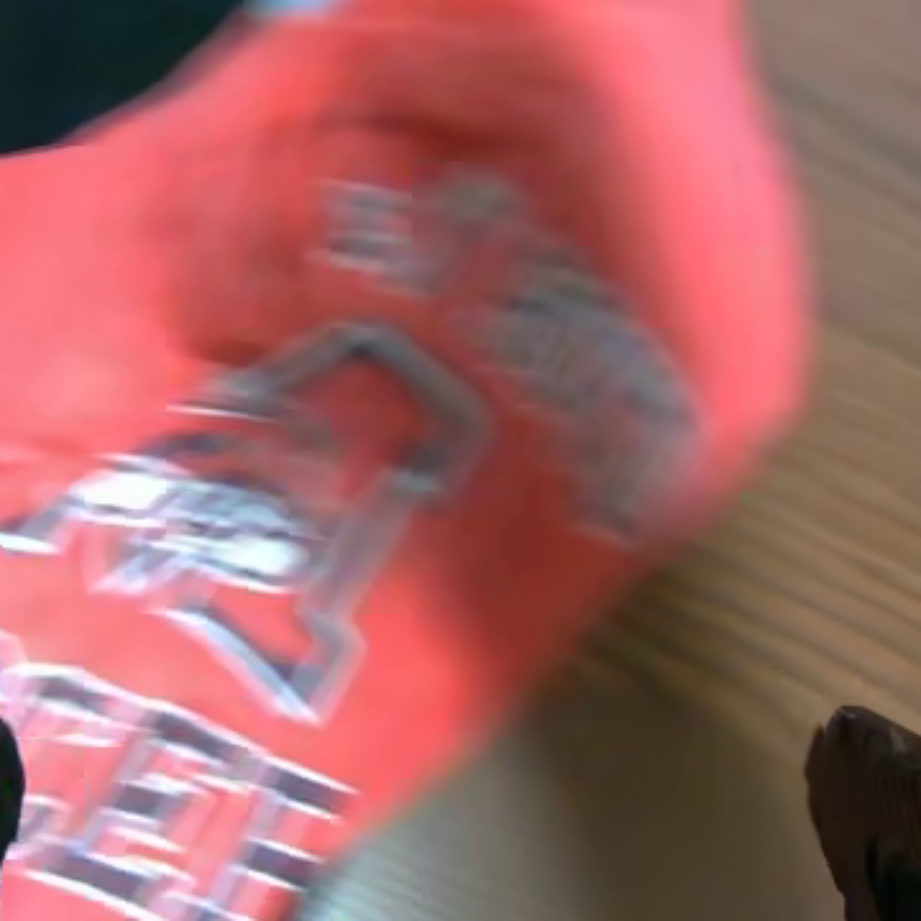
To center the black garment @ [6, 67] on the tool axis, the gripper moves 5 inches to the left and 3 inches up.
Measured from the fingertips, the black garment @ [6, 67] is 11 inches away.
